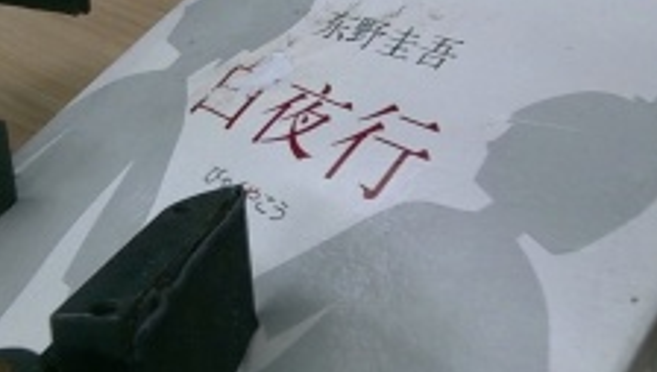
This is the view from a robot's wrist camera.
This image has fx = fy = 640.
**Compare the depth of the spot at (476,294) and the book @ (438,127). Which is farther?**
The book @ (438,127).

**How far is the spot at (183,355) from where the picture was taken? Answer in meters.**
0.073m.

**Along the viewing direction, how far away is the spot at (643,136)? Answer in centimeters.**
9.4cm.

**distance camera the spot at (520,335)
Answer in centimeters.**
8.5cm.

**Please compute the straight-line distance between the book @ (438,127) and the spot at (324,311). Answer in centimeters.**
4.2cm.

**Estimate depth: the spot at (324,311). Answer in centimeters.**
8.8cm.

